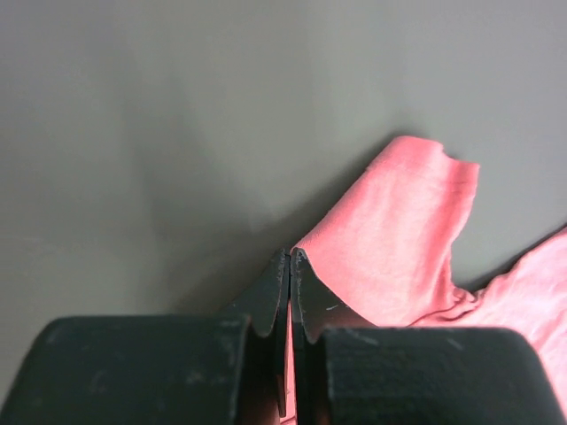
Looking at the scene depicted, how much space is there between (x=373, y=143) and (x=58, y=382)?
177 millimetres

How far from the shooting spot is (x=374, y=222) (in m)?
0.181

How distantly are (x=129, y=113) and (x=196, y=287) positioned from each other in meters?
0.075

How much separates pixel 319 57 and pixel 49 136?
0.116 m

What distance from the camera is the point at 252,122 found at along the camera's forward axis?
0.150 metres

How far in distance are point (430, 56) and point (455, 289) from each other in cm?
14.9

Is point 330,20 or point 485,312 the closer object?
point 330,20

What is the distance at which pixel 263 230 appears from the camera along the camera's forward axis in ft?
0.529

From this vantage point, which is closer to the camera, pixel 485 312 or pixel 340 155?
pixel 340 155

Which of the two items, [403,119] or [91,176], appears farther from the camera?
[403,119]

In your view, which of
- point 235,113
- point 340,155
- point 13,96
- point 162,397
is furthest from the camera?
point 340,155

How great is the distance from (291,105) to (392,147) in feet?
0.205

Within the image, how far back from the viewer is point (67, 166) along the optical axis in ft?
0.390

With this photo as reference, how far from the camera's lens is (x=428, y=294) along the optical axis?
0.204 meters

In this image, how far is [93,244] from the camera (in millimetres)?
127

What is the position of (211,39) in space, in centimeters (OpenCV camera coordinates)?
(-3.0, -6.9, 13.6)

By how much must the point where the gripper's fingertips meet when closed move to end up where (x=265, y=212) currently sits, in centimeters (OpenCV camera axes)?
(-1.1, -1.9, 1.1)

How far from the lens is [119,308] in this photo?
0.443 feet

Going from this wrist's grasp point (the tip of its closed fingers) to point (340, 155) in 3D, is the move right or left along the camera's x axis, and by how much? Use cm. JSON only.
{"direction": "right", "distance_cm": 2.6}

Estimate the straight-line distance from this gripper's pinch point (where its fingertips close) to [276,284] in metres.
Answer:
0.047

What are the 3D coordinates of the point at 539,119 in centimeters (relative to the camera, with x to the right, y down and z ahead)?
(19.6, -7.2, 26.6)

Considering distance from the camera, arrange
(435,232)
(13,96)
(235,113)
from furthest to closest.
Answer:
(435,232)
(235,113)
(13,96)

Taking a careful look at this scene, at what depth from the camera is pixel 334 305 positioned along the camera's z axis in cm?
8.8

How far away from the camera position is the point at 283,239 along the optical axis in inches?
6.60

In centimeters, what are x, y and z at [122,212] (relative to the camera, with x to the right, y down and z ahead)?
(-6.2, 0.0, 13.0)

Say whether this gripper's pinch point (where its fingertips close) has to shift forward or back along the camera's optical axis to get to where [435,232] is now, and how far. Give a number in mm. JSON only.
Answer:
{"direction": "forward", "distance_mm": 48}

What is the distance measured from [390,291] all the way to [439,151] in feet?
0.273
